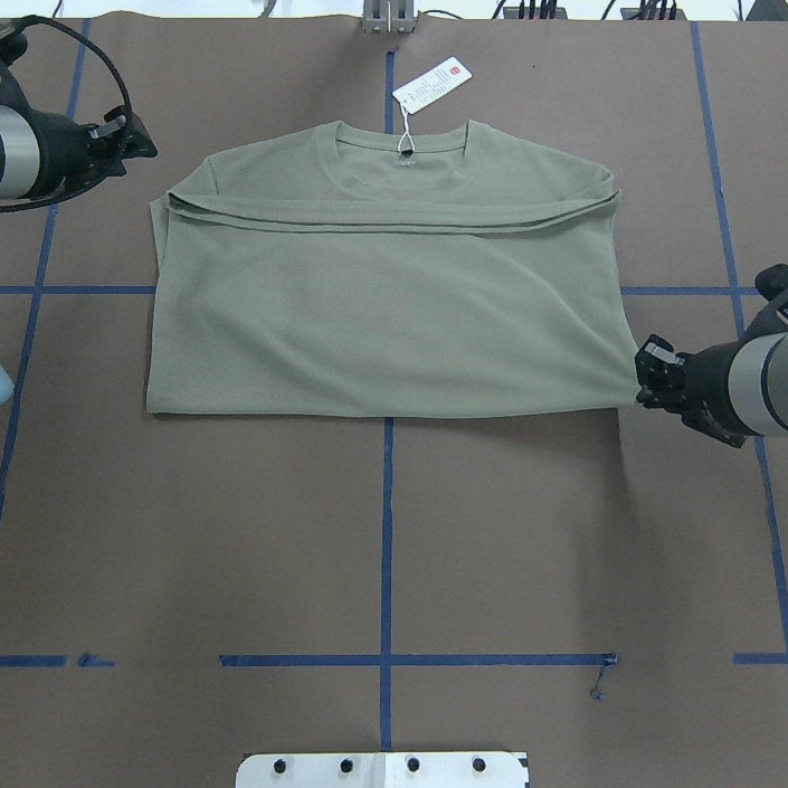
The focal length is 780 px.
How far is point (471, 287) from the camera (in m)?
0.88
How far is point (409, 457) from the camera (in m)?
0.83
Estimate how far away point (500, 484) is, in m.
0.82
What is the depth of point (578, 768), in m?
0.73
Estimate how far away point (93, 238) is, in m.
0.92
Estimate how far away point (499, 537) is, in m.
0.80
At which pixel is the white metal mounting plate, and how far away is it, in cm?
(447, 769), 70.9 cm
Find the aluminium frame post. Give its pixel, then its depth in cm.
(388, 8), 99.2 cm
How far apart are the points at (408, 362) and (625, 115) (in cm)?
43.8
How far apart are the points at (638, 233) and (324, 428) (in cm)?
43.9
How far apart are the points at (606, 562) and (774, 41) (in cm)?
73.3
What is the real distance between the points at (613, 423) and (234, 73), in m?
0.65
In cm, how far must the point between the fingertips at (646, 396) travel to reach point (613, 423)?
7.9
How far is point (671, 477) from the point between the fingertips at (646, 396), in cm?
10.7
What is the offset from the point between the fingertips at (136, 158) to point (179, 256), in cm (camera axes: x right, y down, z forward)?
2.5, 9.2, 6.6
